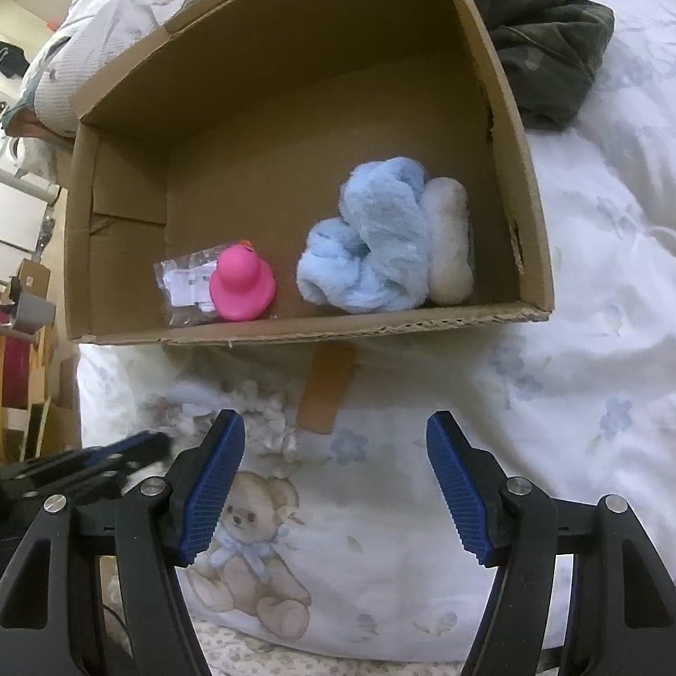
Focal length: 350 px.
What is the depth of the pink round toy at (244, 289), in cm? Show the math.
Physical span ≈ 4.3 cm
Edge pixels: (217, 261), (264, 310)
Apparent span = √((264 - 217)² + (310 - 261)²) = 68 px
Depth = focal length · physical span / apparent span = 350 · 4.3 / 68 = 22.1 cm
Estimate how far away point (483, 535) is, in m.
0.06
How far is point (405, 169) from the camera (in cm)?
15.1
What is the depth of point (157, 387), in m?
0.27
